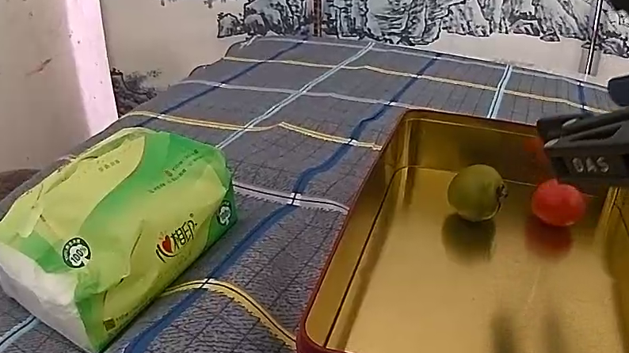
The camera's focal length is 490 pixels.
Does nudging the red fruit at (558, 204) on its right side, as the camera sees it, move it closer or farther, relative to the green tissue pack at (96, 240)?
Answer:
closer
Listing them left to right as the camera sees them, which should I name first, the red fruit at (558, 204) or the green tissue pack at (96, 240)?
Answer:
the green tissue pack
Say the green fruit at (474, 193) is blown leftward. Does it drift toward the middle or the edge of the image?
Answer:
the middle
